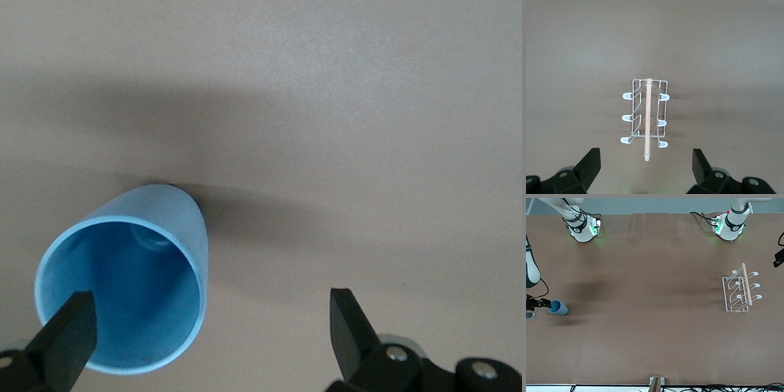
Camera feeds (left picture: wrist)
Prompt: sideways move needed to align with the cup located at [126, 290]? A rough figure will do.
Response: 6 centimeters to the left, approximately.

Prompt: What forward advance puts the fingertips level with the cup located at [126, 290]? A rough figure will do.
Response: 7 centimeters.

